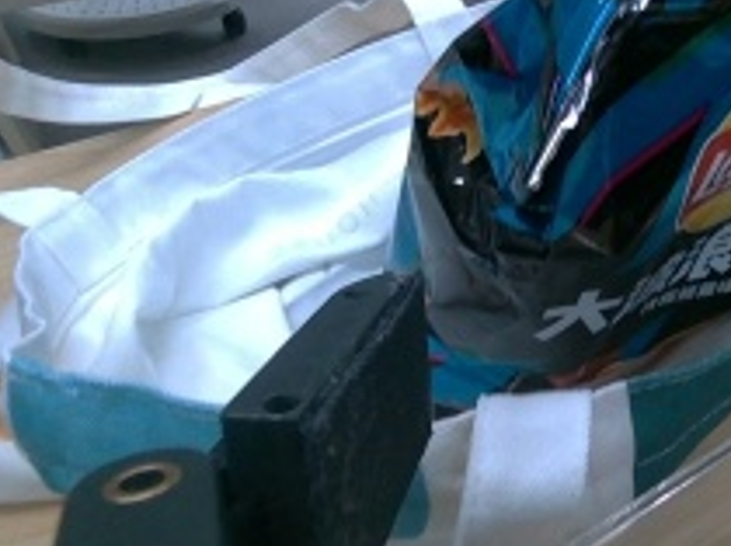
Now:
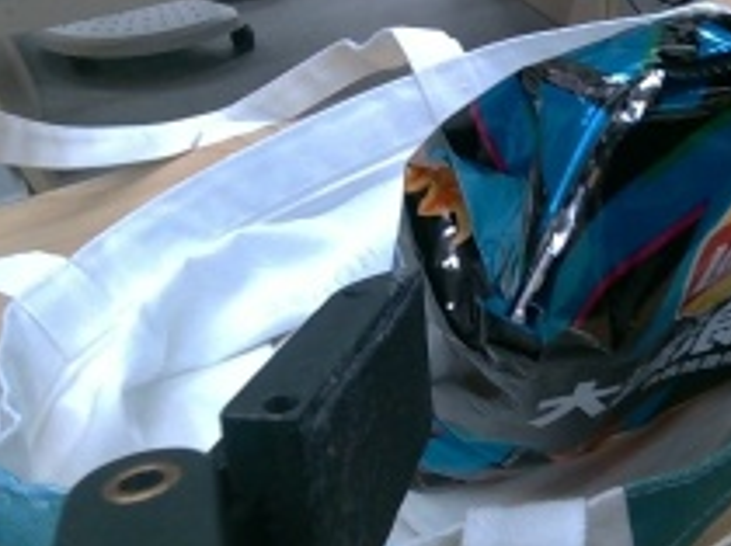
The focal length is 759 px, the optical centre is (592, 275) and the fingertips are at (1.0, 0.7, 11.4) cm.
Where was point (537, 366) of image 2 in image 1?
[545, 266]
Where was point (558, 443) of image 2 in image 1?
[561, 364]
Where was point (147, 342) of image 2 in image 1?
[158, 277]
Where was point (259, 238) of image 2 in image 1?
[264, 185]
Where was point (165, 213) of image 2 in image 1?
[173, 156]
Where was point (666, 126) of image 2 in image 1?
[670, 28]
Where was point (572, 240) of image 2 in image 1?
[581, 136]
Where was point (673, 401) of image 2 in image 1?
[669, 331]
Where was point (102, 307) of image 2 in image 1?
[113, 243]
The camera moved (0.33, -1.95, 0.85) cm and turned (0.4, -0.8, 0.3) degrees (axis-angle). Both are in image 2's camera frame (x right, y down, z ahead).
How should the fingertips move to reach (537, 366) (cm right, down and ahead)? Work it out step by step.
Same point in image 1: (545, 266)
Lens distortion: small
Without the rotation = (545, 266) rotated by (-0.4, 0.8, -0.3) degrees = (556, 272)
Shift in y = 272 - 366 = -94 px
Pixels from centre = 272 - 275 = -3 px
Depth = (focal length * move down - pixels from centre * move ahead) / shift = (759 * (-1.95) - (-3) * 0.85) / (-94) = (-1480.05 - (-2.55)) / (-94) = -1477.5 / (-94) = 15.7 cm
Right of the camera = (x - centre x) * depth / focal length = (537 - 592) * 15.7 / 759 = -1.1 cm
Down from the camera = (y - centre y) * depth / focal length = (366 - 275) * 15.7 / 759 = 1.9 cm
Offset = (right, down, depth) - fingertips = (-1.1, 1.9, 15.7) - (1.0, 0.7, 11.4) = (-2.1, 1.2, 4.3) cm
Would closing now pinch that exact spot? no
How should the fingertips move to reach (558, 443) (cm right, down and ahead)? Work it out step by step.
Same point in image 1: (561, 364)
Lens distortion: small
Without the rotation = (561, 364) rotated by (-0.4, 0.8, -0.3) degrees = (572, 369)
Shift in y = 369 - 443 = -74 px
Pixels from centre = 369 - 275 = 94 px
Depth = (focal length * move down - pixels from centre * move ahead) / shift = (759 * (-1.95) - 94 * 0.85) / (-74) = (-1480.05 - 79.9) / (-74) = -1559.95 / (-74) = 21.1 cm
Right of the camera = (x - centre x) * depth / focal length = (558 - 592) * 21.1 / 759 = -0.9 cm
Down from the camera = (y - centre y) * depth / focal length = (443 - 275) * 21.1 / 759 = 4.7 cm
Offset = (right, down, depth) - fingertips = (-0.9, 4.7, 21.1) - (1.0, 0.7, 11.4) = (-1.9, 4.0, 9.7) cm
Would closing now pinch that exact spot? no
